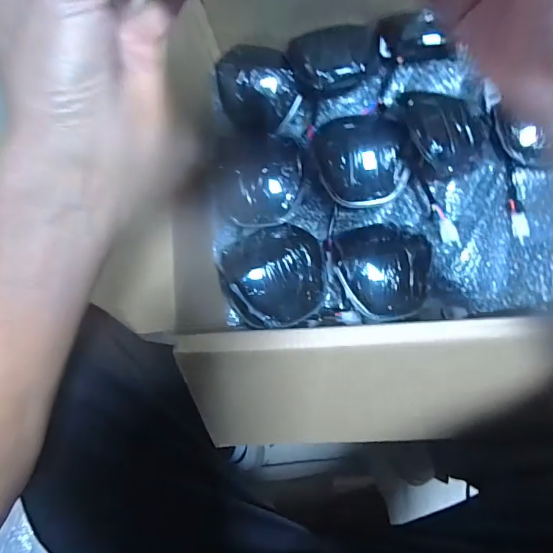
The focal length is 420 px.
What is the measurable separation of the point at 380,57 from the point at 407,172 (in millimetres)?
158

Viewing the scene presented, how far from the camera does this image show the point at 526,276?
0.53 meters

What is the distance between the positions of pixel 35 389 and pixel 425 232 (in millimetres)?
479

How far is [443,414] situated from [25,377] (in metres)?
0.42

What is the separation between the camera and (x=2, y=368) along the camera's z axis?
0.20m

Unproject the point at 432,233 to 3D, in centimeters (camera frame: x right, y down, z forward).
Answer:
(20.4, -5.6, 55.2)

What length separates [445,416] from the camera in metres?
0.48

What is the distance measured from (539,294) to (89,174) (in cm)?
52.9

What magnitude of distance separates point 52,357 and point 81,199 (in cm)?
9.0

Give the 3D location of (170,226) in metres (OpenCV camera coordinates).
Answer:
(-0.099, -0.047, 0.396)

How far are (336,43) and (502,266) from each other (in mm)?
362

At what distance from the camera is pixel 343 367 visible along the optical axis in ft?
1.28

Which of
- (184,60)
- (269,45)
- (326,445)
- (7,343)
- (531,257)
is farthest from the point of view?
(326,445)

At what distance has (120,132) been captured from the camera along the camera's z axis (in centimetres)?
20.8

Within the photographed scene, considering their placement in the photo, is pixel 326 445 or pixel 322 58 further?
pixel 326 445

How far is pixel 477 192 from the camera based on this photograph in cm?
54.9

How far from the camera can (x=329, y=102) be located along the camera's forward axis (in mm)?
590

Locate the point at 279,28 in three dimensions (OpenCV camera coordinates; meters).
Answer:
(0.004, -0.351, 0.599)

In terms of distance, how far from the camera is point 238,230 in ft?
1.86

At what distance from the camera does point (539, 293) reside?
1.711ft

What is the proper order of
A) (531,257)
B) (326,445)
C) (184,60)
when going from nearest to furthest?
1. (184,60)
2. (531,257)
3. (326,445)

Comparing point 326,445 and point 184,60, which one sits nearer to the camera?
point 184,60

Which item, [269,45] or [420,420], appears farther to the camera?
[269,45]
